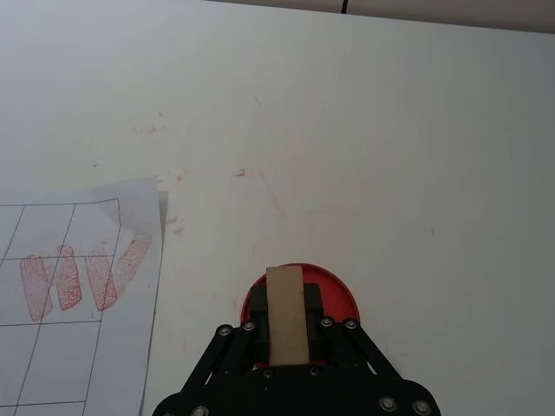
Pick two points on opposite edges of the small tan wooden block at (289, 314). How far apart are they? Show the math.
Physical size ~ 1.6 cm
Edge pixels: (268, 316), (304, 314)
Size in the image = sqrt((304 - 268)**2 + (316 - 314)**2) = 36 px
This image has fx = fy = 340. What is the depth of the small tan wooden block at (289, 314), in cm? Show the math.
Depth = focal length * physical size / size in the image = 340 * 1.6 / 36 = 15.1 cm
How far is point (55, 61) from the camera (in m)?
0.288
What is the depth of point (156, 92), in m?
0.278
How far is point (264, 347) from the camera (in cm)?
14.2
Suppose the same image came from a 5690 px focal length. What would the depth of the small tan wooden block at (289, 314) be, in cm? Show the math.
Depth = focal length * physical size / size in the image = 5690 * 1.6 / 36 = 252.9 cm
